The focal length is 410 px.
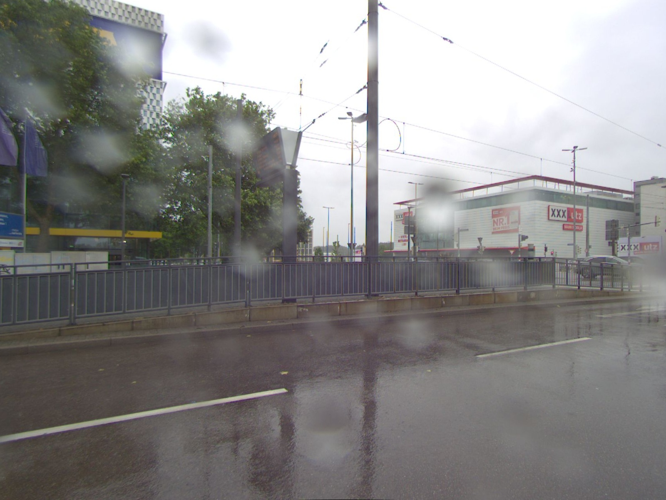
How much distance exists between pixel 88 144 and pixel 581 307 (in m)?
31.4

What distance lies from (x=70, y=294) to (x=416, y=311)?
22.0 ft

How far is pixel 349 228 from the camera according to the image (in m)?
36.9

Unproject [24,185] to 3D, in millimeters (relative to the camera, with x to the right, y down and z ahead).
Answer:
(-24932, -4986, 34198)

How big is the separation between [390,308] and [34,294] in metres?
6.67

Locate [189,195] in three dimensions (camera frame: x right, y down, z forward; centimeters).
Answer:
(-1216, -441, 3525)

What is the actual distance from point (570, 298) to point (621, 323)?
15.4 ft

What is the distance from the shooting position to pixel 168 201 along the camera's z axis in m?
36.2

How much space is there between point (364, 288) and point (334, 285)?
2.55 ft

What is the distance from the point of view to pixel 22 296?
638 centimetres

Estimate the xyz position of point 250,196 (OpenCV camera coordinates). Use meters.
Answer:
(-7.09, -4.47, 35.71)

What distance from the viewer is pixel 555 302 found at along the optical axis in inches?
467

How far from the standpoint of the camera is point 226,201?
3587 centimetres

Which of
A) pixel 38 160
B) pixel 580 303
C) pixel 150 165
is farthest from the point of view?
pixel 150 165

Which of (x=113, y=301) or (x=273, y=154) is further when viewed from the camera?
(x=273, y=154)

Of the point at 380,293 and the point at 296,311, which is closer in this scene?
the point at 296,311

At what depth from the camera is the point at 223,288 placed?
25.6 feet

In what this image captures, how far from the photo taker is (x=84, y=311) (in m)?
6.76

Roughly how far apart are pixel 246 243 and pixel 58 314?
32213 mm

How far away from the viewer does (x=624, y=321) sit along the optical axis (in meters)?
15.3

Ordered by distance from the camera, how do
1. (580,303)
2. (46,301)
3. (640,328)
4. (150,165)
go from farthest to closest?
(150,165) > (580,303) > (640,328) > (46,301)

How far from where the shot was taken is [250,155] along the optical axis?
9899 mm

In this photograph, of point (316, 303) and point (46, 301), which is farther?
point (316, 303)
